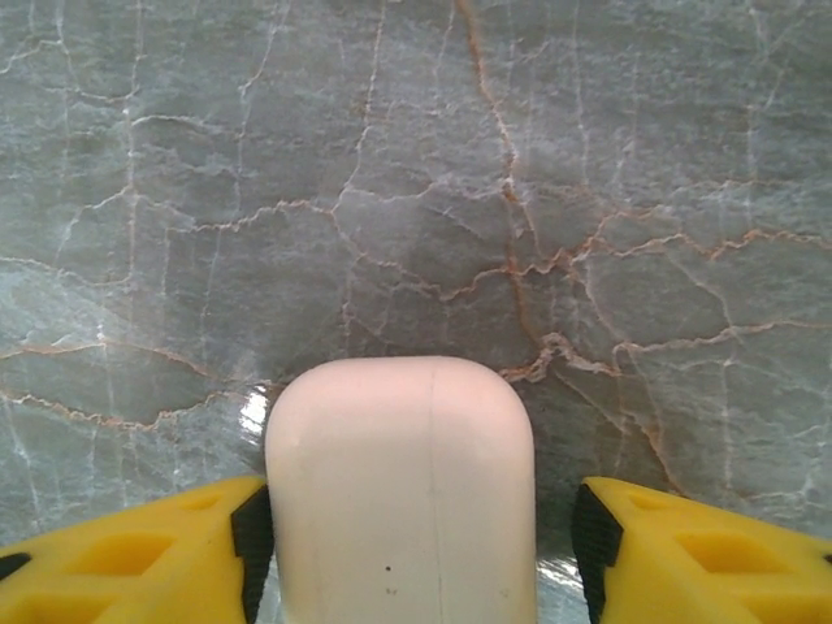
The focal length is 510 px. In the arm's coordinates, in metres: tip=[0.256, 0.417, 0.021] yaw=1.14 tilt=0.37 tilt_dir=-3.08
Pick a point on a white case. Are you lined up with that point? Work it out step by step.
White case: pixel (399, 458)
Where the gripper would land: (423, 498)
Gap right in the picture ≈ -0.001 m
Gap up in the picture ≈ 0.013 m
Picture right, in the arm's axes = (cos(yaw), sin(yaw)) = (cos(1.14), sin(1.14)) = (0.418, 0.909)
Picture up, in the arm's axes = (-sin(yaw), cos(yaw)) = (-0.909, 0.418)
Move = gap right × picture right + gap up × picture up = -0.001 × (0.418, 0.909) + 0.013 × (-0.909, 0.418) = (-0.012, 0.005) m
New position = tip + move = (0.256, 0.417) + (-0.012, 0.005) = (0.244, 0.422) m
Distance to move = √((-0.012)² + 0.005²) = 0.013 m
Lined up (within 0.02 m)? 0.013 < 0.02, so yes
